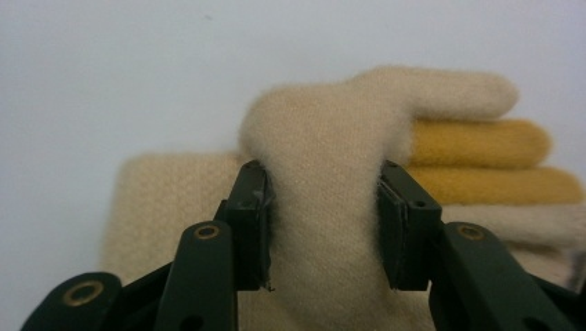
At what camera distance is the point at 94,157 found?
0.453ft

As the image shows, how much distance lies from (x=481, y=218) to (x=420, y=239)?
0.182 ft

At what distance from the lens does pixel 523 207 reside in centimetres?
11.7

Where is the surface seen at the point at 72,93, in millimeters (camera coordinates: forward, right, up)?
(156, -115, 38)

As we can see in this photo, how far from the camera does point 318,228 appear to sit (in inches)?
3.42

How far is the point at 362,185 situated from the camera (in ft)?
0.296

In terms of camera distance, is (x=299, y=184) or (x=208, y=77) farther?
(x=208, y=77)

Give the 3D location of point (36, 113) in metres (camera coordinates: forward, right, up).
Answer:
(0.150, -0.129, 0.026)

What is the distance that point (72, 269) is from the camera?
0.375 feet

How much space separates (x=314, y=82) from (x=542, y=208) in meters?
0.113

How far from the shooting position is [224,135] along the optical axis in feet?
0.466

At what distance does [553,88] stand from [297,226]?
0.161 meters

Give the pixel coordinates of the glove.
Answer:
[325, 157]

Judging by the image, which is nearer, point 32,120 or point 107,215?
point 107,215

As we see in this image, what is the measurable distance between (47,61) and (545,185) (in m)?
0.251

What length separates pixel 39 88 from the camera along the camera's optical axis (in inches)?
6.22

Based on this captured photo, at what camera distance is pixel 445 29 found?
0.580 feet

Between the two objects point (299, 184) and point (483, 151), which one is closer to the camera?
point (299, 184)
